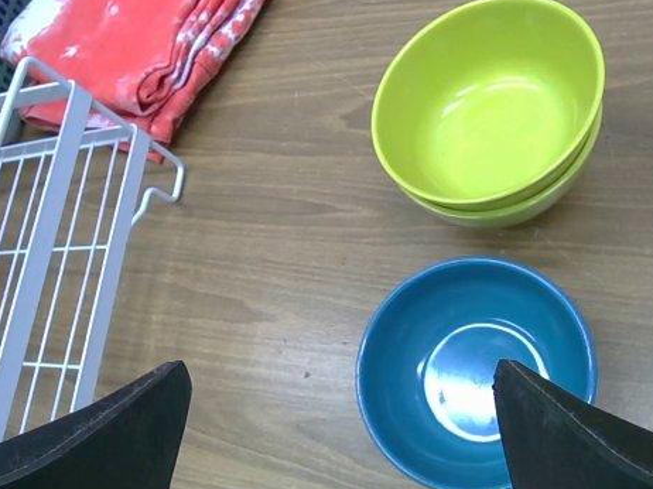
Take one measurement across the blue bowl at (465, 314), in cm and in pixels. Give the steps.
Physical size ≈ 11.5 cm
Edge pixels: (389, 457), (552, 283)
Size in the image = √((552 - 389)² + (457 - 283)²) = 238 px
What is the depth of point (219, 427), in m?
0.362
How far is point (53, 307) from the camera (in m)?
0.449
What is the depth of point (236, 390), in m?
0.365
